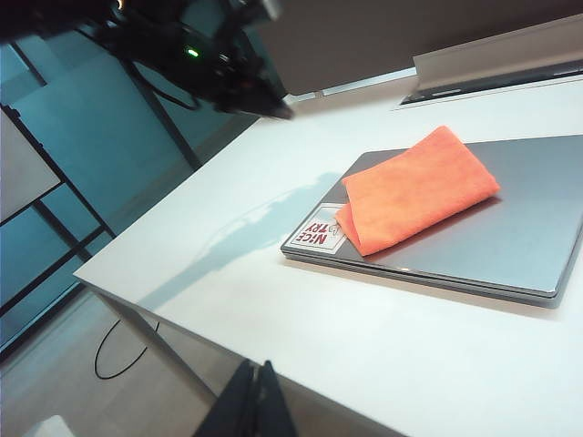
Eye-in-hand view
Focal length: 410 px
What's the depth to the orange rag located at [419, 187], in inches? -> Roughly 19.2 in from the viewpoint.
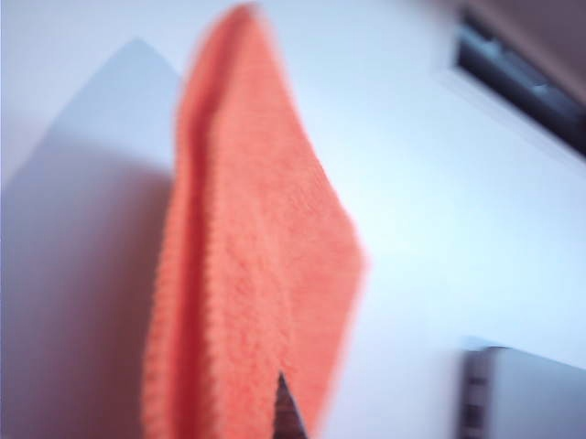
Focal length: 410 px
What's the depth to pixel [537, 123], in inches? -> Roughly 14.6 in from the viewpoint.
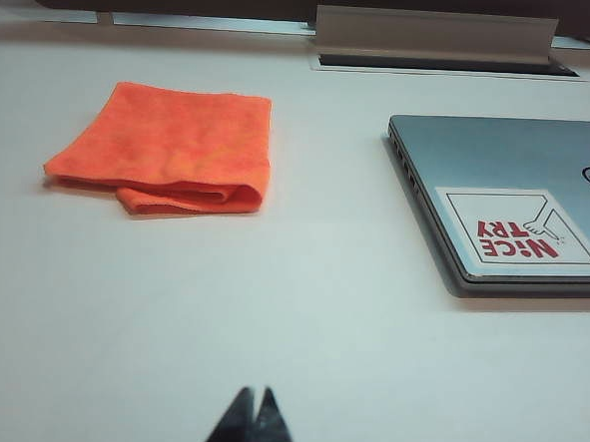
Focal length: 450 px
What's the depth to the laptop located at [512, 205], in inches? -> Roughly 13.2 in from the viewpoint.
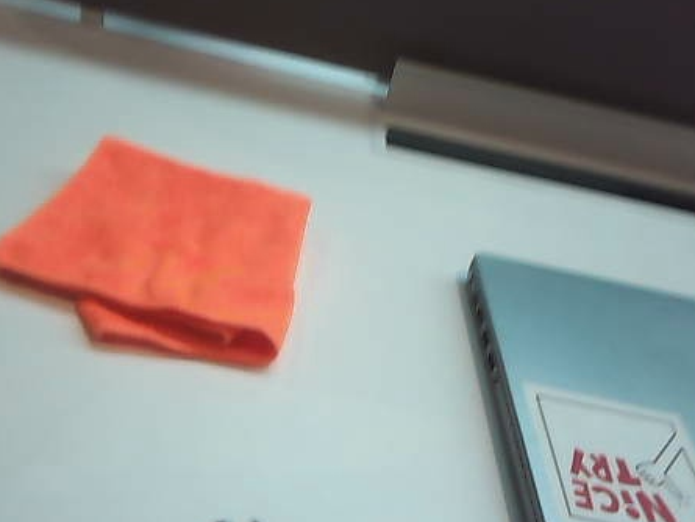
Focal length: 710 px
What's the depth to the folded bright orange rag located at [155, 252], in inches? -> Roughly 16.4 in from the viewpoint.
